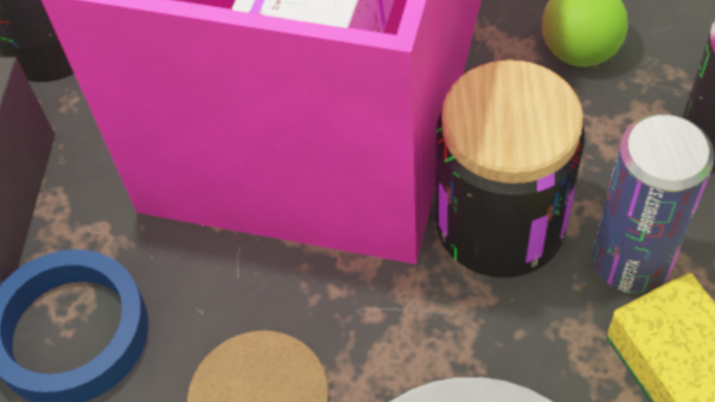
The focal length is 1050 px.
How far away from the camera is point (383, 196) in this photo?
2.115 ft

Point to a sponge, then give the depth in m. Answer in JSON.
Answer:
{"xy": [691, 364], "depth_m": 0.615}

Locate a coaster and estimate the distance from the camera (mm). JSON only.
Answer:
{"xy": [257, 398], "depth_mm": 659}

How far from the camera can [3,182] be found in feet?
2.28

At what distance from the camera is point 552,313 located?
0.68 meters

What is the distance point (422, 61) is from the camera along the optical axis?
56.9 centimetres

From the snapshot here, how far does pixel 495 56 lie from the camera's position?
2.625 feet

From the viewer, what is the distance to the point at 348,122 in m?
0.59

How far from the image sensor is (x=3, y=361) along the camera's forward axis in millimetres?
662
